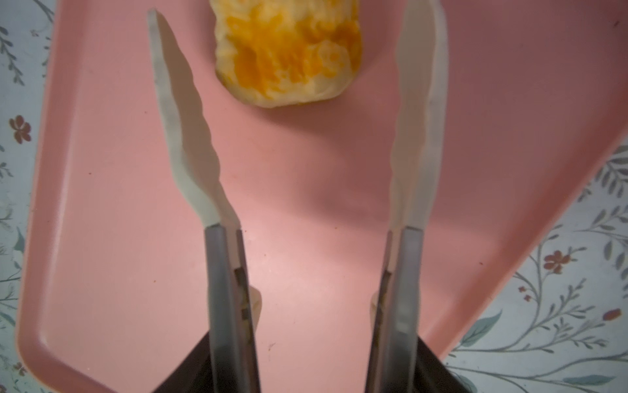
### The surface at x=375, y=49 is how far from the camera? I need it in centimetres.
10.8 cm.

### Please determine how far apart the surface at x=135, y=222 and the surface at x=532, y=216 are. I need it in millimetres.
It's about 239 mm.

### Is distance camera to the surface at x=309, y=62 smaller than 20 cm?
Yep

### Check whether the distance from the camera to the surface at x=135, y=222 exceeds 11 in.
Nope

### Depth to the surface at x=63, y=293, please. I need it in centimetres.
That's 17.0 cm.

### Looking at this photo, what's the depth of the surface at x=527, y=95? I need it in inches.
About 4.2 in.

